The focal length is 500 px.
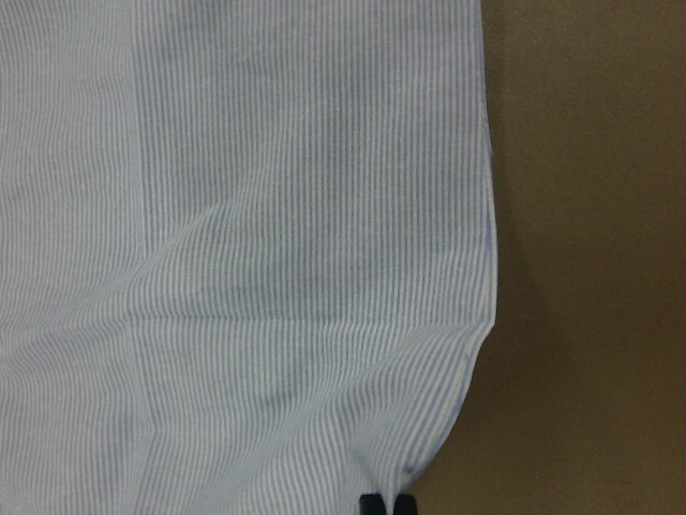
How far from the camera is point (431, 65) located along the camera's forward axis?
0.205 m

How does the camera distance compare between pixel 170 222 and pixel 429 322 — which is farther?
pixel 170 222

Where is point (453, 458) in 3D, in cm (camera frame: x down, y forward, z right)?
(8.4, 20.6, 4.6)

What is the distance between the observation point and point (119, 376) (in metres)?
0.229

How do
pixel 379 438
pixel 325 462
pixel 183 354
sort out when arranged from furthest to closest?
pixel 183 354 > pixel 325 462 > pixel 379 438

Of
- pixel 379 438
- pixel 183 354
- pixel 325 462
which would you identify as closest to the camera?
pixel 379 438

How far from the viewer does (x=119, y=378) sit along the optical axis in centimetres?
22.9

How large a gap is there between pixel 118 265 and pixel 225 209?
0.057 metres

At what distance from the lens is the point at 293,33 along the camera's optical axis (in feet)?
0.702

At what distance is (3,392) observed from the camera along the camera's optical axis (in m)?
0.242

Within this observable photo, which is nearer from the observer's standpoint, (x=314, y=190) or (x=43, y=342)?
(x=314, y=190)

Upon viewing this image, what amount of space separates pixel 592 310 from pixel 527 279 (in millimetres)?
27

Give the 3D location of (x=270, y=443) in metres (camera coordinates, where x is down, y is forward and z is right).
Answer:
(0.079, 0.210, -0.031)

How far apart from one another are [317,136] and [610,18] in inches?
4.91

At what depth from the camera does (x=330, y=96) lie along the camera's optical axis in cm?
21.1

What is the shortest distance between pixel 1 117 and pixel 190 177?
0.104 m

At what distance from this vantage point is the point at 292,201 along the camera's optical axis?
212 mm

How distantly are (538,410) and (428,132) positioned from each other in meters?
0.121

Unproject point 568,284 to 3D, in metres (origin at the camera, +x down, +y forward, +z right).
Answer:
(0.012, 0.198, 0.089)

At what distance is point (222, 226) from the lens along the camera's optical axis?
221mm

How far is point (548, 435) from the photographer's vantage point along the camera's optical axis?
20.0cm

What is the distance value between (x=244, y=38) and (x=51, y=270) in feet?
0.465

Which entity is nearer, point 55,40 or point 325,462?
point 325,462
